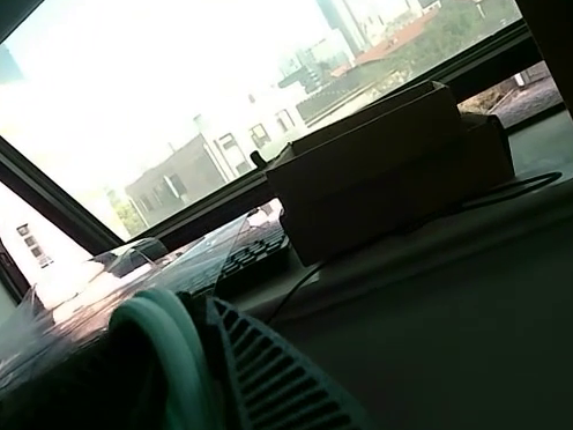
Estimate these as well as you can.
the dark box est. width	87 mm
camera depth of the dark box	397 mm
